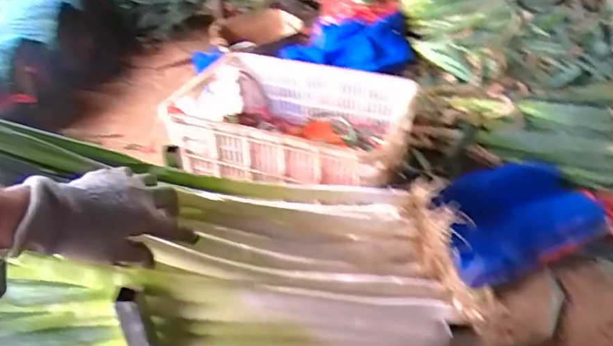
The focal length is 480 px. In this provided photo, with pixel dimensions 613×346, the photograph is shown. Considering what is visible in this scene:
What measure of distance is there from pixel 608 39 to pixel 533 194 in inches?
22.69

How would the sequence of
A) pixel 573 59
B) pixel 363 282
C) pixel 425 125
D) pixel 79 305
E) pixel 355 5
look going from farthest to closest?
1. pixel 355 5
2. pixel 573 59
3. pixel 425 125
4. pixel 363 282
5. pixel 79 305

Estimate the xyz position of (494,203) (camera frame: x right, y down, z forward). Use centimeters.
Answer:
(50.0, 8.0, 126.3)

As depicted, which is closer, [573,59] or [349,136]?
[349,136]

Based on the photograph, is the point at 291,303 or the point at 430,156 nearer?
the point at 291,303

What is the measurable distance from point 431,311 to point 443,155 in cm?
83.8

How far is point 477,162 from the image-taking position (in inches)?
50.45

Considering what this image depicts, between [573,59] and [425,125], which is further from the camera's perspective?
[573,59]

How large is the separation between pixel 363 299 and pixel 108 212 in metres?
0.311

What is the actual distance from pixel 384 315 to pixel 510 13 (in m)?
1.346

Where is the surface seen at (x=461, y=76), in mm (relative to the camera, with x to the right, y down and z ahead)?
(484, -299, 1487)

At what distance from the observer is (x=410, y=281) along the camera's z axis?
0.618 meters

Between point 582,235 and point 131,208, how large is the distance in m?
1.019

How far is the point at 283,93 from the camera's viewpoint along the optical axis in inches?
51.41

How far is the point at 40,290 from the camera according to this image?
1.588 feet

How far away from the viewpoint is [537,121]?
1.246 meters

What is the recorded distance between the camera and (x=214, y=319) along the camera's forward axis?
544mm

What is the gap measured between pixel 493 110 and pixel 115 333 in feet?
3.550

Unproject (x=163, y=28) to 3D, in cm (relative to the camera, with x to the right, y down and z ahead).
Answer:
(-75.9, -76.4, 254.5)

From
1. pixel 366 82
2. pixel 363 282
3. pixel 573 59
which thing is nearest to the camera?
pixel 363 282

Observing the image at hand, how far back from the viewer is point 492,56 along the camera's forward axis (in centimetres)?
143.1

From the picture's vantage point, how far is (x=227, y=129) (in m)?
1.014

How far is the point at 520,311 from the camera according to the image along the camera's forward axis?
93.0 centimetres
